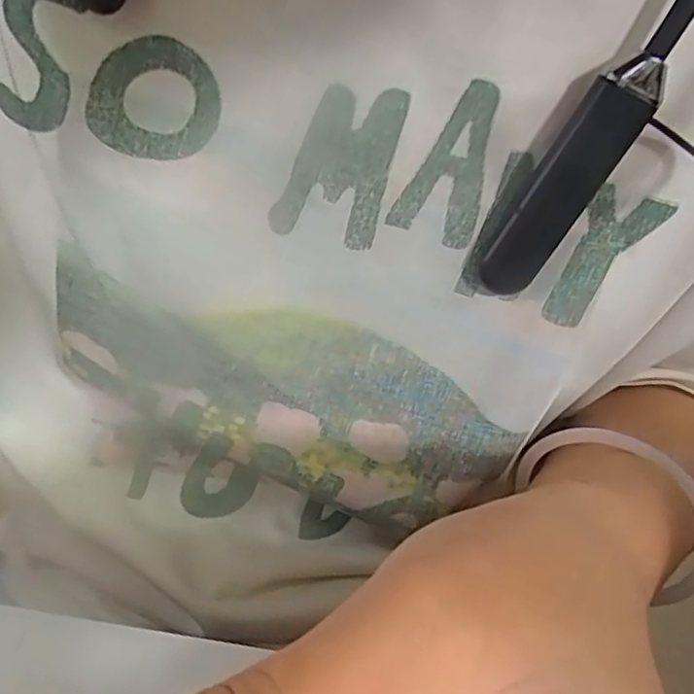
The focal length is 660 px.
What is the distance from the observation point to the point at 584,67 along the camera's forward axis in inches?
6.96

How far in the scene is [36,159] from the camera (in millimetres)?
196

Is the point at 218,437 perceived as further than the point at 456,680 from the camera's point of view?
Yes

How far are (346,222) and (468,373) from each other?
2.44 inches

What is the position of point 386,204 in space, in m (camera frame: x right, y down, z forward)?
(0.012, -0.043, 0.199)

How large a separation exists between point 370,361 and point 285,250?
46mm

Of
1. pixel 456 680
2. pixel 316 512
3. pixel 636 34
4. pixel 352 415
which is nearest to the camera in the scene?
pixel 456 680

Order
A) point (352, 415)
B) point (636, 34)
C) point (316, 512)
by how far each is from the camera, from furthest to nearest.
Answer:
1. point (316, 512)
2. point (352, 415)
3. point (636, 34)

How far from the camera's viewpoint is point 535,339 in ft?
0.66

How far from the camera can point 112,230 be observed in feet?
0.66

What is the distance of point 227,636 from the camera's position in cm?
23.6

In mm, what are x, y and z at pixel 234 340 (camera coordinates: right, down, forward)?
(-37, -2, 216)

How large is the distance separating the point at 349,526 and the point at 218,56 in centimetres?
18.2

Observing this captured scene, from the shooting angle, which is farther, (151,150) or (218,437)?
(218,437)

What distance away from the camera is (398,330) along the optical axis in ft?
0.71

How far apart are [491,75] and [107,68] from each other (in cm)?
10.6

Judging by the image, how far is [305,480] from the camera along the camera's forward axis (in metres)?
0.23

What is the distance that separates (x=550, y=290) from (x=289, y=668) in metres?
0.15

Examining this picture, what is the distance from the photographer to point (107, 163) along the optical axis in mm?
192

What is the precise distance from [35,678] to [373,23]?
176 millimetres

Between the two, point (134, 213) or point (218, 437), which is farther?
point (218, 437)

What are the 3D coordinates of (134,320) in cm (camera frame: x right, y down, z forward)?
(-6.9, -0.9, 21.5)

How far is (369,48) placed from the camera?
180 mm
